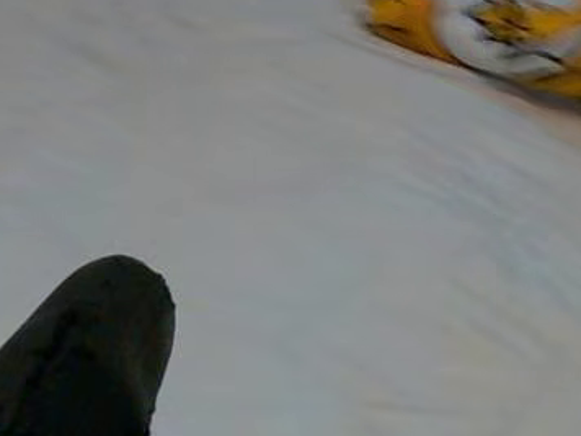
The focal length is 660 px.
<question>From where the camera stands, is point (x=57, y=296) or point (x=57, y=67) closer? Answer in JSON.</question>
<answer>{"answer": "point (x=57, y=296)"}</answer>
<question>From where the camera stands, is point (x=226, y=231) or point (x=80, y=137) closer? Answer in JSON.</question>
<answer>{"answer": "point (x=226, y=231)"}</answer>
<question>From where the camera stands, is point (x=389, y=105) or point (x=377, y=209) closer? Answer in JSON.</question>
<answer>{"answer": "point (x=377, y=209)"}</answer>
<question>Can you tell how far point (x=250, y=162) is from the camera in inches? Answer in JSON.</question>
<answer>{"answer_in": 20.4}</answer>
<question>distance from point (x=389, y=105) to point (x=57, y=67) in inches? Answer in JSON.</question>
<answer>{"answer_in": 13.1}</answer>
